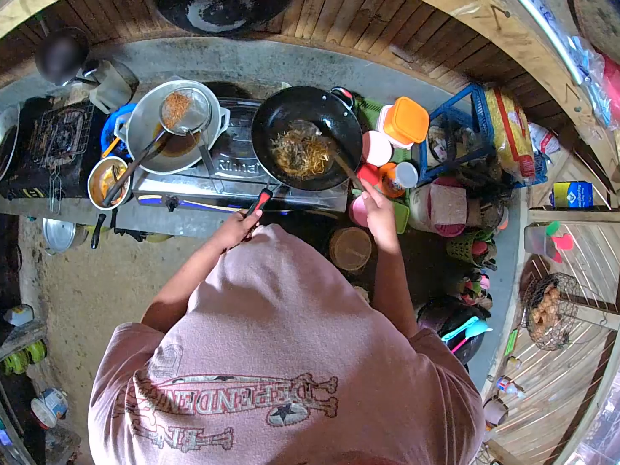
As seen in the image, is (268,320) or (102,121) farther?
(102,121)

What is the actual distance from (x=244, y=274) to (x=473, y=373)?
1139 millimetres

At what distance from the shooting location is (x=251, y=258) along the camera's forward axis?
416mm

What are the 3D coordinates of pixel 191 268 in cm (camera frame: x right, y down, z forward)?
(-25.1, 7.6, 50.5)

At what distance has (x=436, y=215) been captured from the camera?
0.810 meters

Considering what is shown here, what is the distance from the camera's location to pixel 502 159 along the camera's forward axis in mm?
580

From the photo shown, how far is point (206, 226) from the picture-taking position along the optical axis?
0.851m

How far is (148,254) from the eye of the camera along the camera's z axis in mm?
1388

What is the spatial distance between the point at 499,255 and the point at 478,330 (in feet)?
1.064

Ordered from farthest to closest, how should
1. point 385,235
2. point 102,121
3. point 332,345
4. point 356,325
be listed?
point 102,121, point 385,235, point 356,325, point 332,345

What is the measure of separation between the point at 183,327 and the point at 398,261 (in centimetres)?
44.7

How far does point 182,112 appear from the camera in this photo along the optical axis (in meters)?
0.632

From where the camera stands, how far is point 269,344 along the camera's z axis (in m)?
0.248

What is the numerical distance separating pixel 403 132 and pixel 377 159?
14.4 centimetres

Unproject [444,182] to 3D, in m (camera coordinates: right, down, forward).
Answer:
(0.479, -0.180, 0.820)

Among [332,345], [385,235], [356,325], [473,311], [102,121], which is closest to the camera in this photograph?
[332,345]

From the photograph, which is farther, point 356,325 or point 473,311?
point 473,311

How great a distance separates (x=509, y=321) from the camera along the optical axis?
2.615 ft

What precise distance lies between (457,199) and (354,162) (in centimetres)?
42.6

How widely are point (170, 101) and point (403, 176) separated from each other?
764mm

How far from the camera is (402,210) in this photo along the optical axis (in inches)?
37.41

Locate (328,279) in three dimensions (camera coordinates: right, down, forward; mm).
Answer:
(29, 73, 396)
